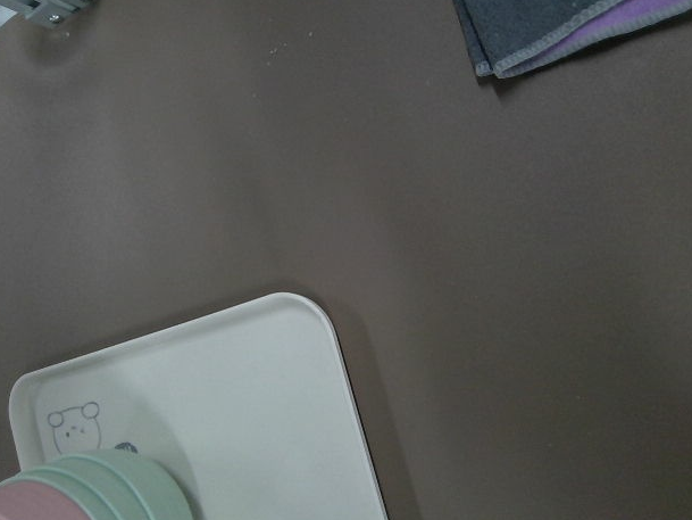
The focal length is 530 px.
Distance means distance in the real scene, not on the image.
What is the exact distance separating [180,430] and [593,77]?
34.3 centimetres

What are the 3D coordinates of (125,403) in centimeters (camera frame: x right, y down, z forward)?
(-16.5, 10.7, 39.7)

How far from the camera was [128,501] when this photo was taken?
0.311 metres

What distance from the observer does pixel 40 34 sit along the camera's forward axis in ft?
1.385

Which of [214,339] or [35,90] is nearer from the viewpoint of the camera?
[214,339]

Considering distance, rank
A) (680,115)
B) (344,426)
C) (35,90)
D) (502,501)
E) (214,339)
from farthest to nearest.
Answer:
(35,90), (214,339), (344,426), (502,501), (680,115)

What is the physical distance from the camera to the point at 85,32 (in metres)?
0.402

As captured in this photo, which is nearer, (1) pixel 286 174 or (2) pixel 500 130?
(2) pixel 500 130

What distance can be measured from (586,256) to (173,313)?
0.897 feet

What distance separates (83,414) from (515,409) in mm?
328

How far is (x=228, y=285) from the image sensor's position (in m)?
0.358

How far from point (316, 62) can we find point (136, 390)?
0.267 metres

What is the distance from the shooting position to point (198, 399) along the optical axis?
369 mm

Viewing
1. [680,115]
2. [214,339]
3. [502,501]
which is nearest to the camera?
[680,115]

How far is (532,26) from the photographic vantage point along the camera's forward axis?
26.6 centimetres

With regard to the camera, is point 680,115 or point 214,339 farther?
point 214,339

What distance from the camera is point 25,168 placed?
1.425 ft

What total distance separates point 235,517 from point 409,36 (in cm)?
32.8

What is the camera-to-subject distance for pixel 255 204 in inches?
13.67

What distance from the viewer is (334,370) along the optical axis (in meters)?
0.326

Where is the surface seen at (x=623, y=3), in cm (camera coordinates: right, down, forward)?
(13.4, -12.4, 25.1)

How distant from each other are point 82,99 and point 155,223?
11.9 cm

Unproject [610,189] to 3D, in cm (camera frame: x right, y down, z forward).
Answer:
(13.3, -3.6, 26.3)
